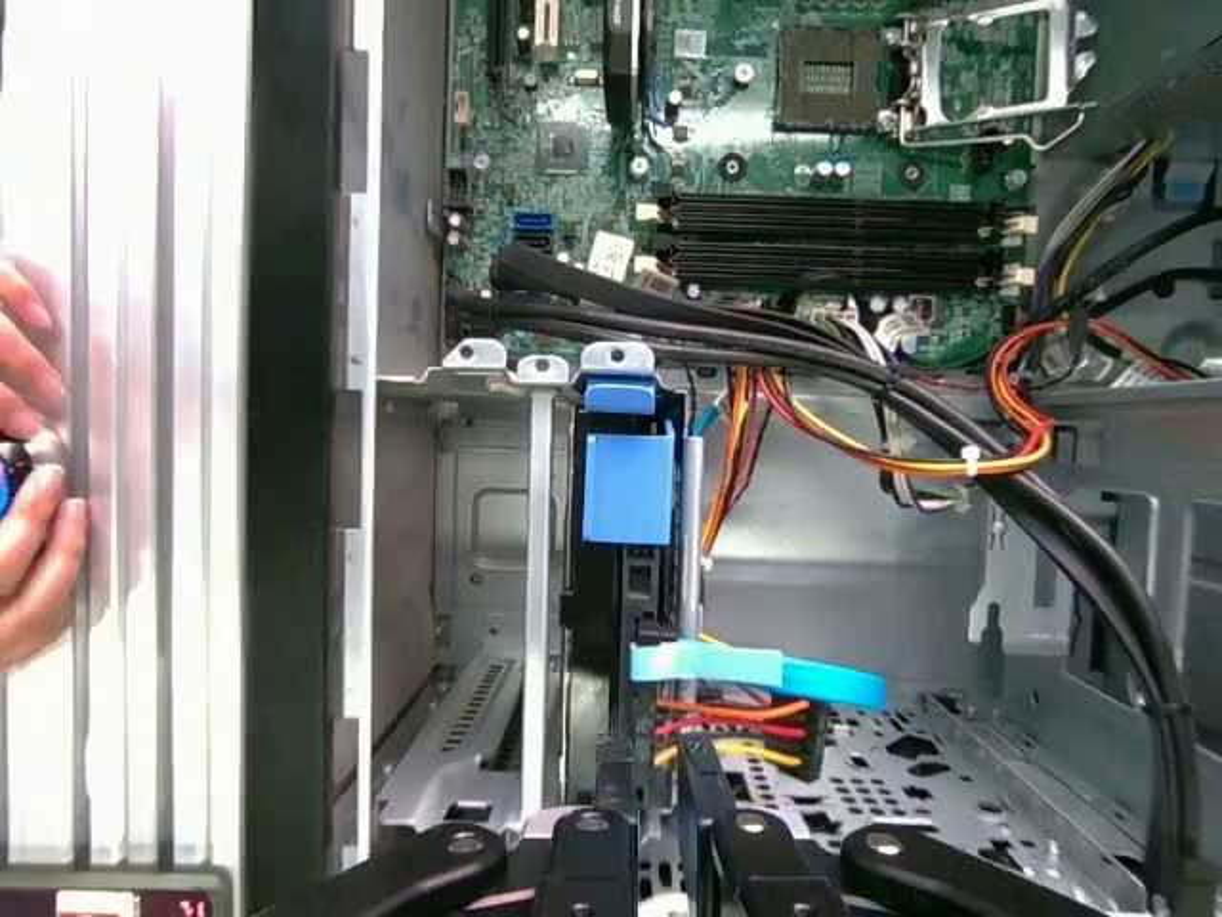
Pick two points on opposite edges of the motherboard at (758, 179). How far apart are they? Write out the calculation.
Real size ≈ 24.1 cm
Endpoints: (447, 172), (1025, 185)
Size in pixels = sqrt((1025 - 447)^2 + (185 - 172)^2) = 578 px
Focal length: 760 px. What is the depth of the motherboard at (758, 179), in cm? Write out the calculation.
Depth = focal length * real size / size in pixels = 760 * 24.1 / 578 = 31.7 cm
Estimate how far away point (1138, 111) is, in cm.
27.9
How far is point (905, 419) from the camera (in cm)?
26.5
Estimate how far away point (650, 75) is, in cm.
29.6
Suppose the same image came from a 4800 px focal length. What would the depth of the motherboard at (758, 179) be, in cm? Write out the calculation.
Depth = focal length * real size / size in pixels = 4800 * 24.1 / 578 = 200.1 cm
